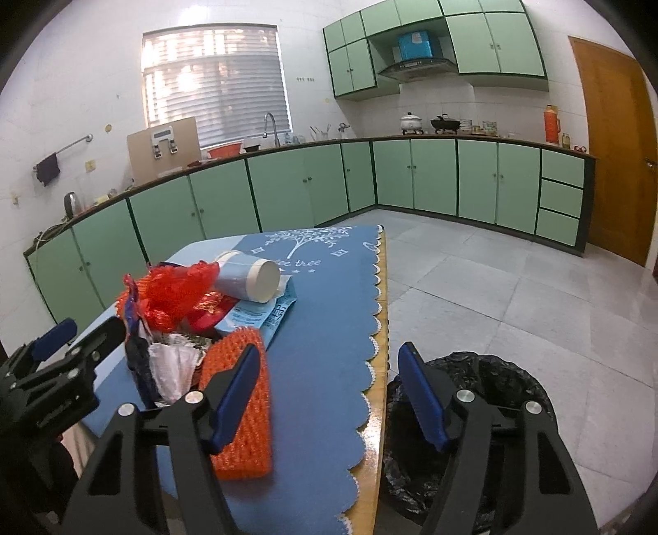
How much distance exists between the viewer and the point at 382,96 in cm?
239.9

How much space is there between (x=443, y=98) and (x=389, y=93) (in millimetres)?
672

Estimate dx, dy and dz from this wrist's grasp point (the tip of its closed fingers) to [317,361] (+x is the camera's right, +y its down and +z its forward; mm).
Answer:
(-13, 42, 108)

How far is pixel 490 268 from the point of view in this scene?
1284mm

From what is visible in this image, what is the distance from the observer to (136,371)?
0.502 feet

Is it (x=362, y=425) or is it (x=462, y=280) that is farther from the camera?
(x=462, y=280)

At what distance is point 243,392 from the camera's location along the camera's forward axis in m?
0.090

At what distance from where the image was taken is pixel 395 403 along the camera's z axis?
0.388m

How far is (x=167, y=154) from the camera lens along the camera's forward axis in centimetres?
136.8

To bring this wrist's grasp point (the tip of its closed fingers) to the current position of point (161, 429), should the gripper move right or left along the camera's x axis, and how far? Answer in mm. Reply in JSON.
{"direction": "left", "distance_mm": 54}

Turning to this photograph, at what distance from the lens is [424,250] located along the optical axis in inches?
63.64

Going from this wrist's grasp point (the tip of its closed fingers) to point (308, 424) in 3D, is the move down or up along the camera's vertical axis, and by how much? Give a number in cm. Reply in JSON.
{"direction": "down", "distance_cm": 7.7}

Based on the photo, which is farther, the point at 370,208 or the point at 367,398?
the point at 370,208

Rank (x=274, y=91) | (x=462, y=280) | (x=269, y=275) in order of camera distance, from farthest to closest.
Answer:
(x=274, y=91), (x=462, y=280), (x=269, y=275)

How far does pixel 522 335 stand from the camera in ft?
2.637

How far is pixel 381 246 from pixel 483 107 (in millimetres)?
2419

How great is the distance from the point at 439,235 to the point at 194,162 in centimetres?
185.7

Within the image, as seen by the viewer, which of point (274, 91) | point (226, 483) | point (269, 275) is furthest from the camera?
point (274, 91)

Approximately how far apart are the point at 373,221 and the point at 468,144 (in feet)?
3.708

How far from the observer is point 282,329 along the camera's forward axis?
0.287m

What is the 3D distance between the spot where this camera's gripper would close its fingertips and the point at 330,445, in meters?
0.090

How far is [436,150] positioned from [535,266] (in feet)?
4.200

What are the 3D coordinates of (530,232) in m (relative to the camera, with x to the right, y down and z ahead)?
(1.585, -0.383, 1.504)

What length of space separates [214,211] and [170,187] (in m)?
0.369

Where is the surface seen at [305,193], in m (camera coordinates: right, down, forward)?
(-0.201, -0.727, 2.010)

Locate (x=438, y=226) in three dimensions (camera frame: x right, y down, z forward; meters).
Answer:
(0.923, -0.455, 1.969)

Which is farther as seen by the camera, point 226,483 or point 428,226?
point 428,226
